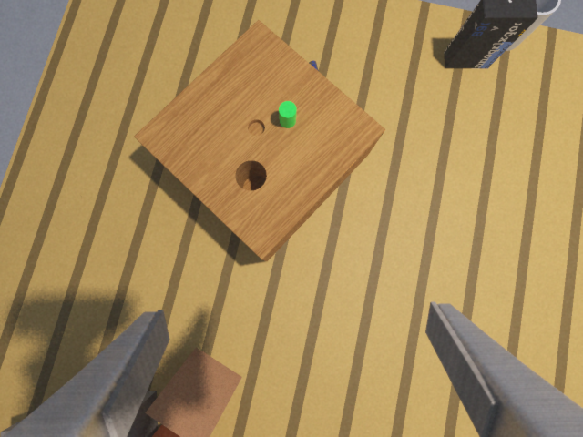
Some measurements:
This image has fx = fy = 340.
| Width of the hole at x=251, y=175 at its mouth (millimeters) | 29 |
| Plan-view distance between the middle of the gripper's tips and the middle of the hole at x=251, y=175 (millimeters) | 107 |
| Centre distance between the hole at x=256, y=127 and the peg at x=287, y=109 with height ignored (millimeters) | 31 |
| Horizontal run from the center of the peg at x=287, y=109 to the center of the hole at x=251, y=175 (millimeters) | 65 |
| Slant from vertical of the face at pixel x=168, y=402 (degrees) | 36 |
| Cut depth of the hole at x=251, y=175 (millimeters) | 52 |
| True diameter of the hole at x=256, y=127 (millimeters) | 16 |
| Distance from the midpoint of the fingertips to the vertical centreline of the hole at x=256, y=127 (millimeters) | 151 |
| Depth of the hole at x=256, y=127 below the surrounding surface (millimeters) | 6 |
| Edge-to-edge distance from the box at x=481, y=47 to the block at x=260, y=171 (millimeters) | 149 |
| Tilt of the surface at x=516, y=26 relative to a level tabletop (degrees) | 90 |
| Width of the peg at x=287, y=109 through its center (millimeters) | 16 |
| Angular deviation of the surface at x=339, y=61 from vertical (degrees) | 90 |
